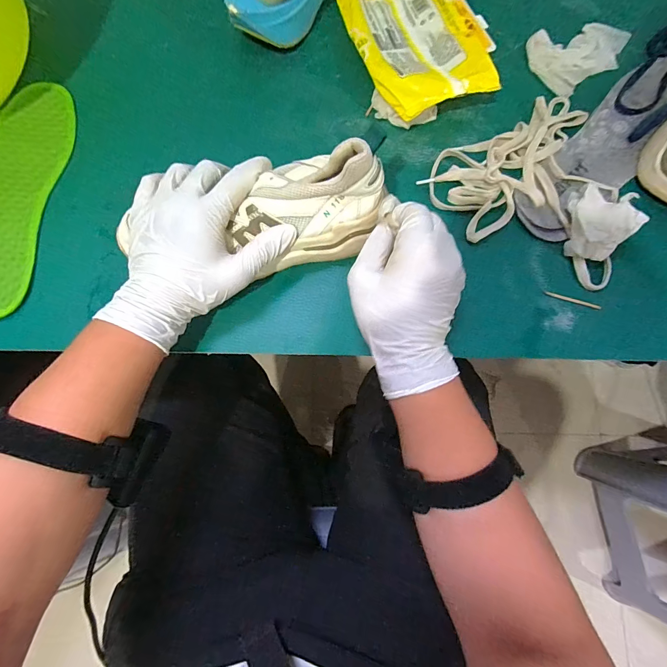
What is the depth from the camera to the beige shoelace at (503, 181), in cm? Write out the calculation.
Edges: (417, 181), (591, 181)
Real size across the line of sight ≈ 16.6 cm
Apparent size = 591 − 417 = 174 px
Focal length ≈ 360 px
Depth = focal length × real size ÷ apparent size = 360 × 16.6 ÷ 174 = 34.3 cm
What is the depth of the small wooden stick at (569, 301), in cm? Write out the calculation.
Edges: (543, 292), (601, 308)
Real size across the line of sight ≈ 5.6 cm
Apparent size = √((601 − 543)² + (308 − 292)²) = 60 px
Depth = focal length × real size ÷ apparent size = 360 × 5.6 ÷ 60 = 33.6 cm
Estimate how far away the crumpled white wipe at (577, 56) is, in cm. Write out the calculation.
Edges: (526, 42), (627, 42)
Real size across the line of sight ≈ 10.7 cm
Apparent size = 627 − 526 = 101 px
Depth = focal length × real size ÷ apparent size = 360 × 10.7 ÷ 101 = 38.1 cm
